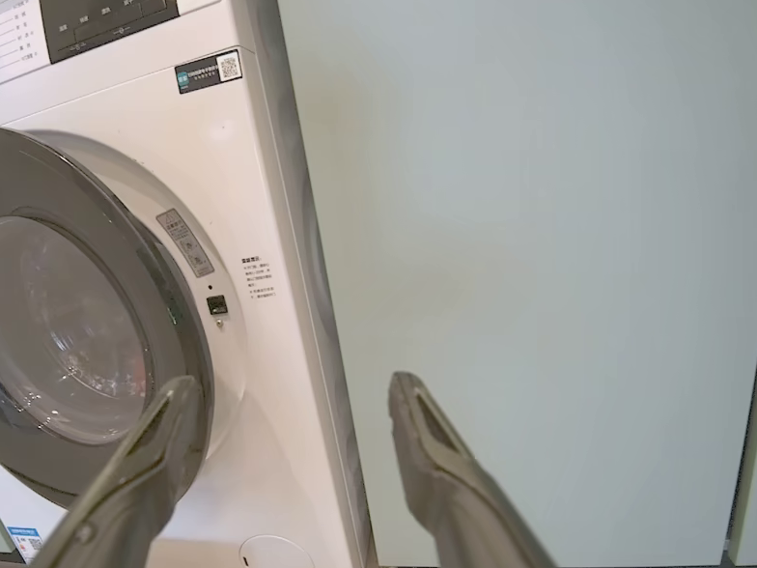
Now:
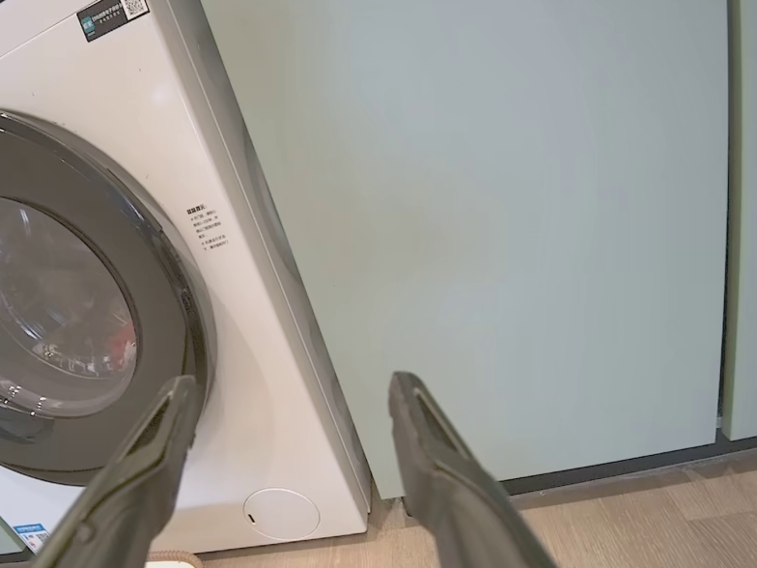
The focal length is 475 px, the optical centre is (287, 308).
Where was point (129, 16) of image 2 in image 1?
[223, 78]
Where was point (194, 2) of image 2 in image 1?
[283, 71]
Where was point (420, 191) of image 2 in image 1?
[466, 277]
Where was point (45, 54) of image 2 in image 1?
[138, 97]
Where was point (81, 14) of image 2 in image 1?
[178, 69]
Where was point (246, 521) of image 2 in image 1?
[240, 563]
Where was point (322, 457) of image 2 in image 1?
[326, 513]
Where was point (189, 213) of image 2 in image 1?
[244, 263]
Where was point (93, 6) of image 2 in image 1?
[191, 63]
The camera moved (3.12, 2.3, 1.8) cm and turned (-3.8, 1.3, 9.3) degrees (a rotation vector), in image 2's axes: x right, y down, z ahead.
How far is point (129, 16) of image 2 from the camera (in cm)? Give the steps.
Match in image 1: (223, 78)
Lens distortion: small
Without the rotation = (223, 78) rotated by (3.8, -1.3, -9.3) degrees = (169, 52)
Disparity in x = 169 − 129 = 40 px
Pixels from centre = 169 − 287 = -118 px
Depth = (focal length × move right − pixels from centre × move ahead) / disparity = (475 × 3.12 − (-118) × 1.8) / 40 = (1482 − (-212.4)) / 40 = 1694.4 / 40 = 42.4 cm
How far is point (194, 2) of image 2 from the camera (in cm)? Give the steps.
Match in image 1: (283, 71)
Lens distortion: small
Without the rotation = (283, 71) rotated by (3.8, -1.3, -9.3) degrees = (230, 35)
Disparity in x = 230 − 194 = 36 px
Pixels from centre = 230 − 287 = -57 px
Depth = (focal length × move right − pixels from centre × move ahead) / disparity = (475 × 3.12 − (-57) × 1.8) / 36 = (1482 − (-102.6)) / 36 = 1584.6 / 36 = 44.0 cm
